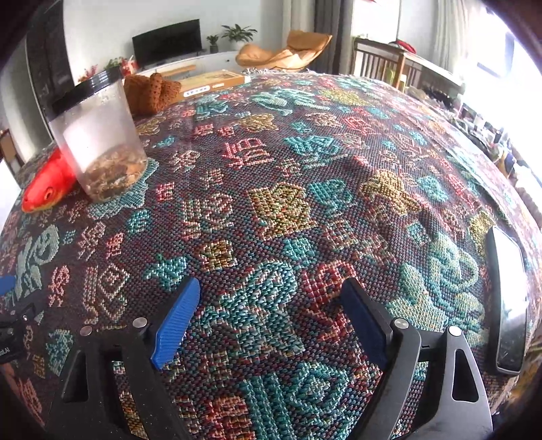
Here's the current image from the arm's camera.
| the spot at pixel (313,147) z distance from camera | 20.5 centimeters |
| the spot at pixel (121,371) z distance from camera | 8.0 centimeters |
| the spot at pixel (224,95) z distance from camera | 32.8 centimeters |
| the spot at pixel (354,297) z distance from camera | 9.3 centimeters |
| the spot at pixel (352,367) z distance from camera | 8.6 centimeters |
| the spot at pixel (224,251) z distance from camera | 13.5 centimeters |
